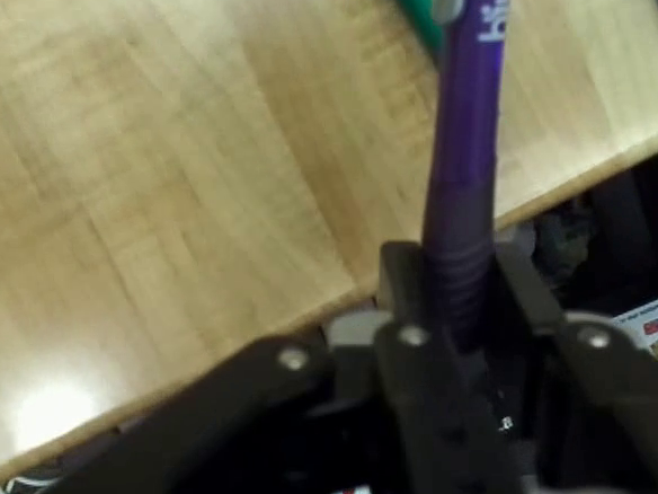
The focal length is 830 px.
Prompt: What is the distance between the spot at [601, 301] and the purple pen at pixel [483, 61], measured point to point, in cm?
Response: About 70.8 cm.

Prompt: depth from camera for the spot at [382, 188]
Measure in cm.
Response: I'd estimate 21.6 cm.

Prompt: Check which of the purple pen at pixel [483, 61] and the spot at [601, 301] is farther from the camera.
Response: The spot at [601, 301] is deeper.

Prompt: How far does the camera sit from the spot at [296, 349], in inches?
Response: About 4.7 in.

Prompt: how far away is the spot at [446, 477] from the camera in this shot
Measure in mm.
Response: About 90 mm.

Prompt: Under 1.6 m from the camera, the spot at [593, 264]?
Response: yes

